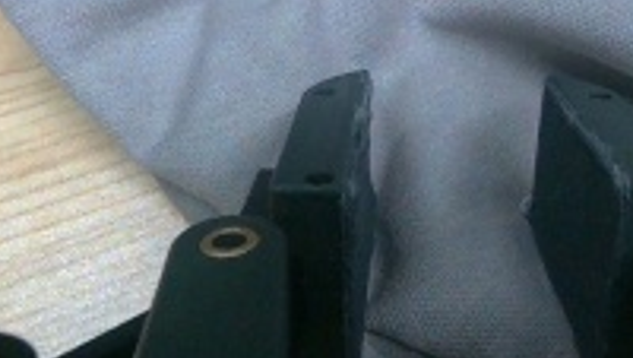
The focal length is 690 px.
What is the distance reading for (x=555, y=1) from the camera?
0.108m

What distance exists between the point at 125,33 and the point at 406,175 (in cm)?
5.4

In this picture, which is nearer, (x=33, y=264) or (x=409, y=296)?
(x=409, y=296)

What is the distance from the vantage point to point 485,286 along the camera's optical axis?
9.2 centimetres

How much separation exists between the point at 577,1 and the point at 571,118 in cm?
3.3

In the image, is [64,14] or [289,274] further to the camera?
[64,14]

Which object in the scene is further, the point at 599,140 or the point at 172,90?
the point at 172,90

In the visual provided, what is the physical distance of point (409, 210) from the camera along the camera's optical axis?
0.100 meters

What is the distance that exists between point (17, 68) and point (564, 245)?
0.101 meters

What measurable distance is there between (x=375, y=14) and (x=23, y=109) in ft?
0.215

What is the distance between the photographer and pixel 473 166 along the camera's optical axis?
101 millimetres

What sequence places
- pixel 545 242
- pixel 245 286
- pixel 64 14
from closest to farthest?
pixel 245 286
pixel 545 242
pixel 64 14

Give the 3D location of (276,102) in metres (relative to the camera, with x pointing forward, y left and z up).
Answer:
(0.104, 0.006, 0.012)

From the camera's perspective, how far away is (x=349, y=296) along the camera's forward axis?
7.8cm

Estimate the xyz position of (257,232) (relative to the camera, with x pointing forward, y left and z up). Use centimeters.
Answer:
(7.3, 0.6, -0.5)

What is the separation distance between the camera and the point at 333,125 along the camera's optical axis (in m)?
0.085

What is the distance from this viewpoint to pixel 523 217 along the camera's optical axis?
98mm

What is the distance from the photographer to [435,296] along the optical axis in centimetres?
9.4

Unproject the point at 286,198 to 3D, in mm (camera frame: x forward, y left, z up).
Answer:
(75, 3, -2)

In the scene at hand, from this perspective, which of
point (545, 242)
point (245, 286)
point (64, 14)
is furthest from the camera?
point (64, 14)

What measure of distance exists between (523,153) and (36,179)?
3.23 inches

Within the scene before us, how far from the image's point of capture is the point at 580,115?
83 millimetres
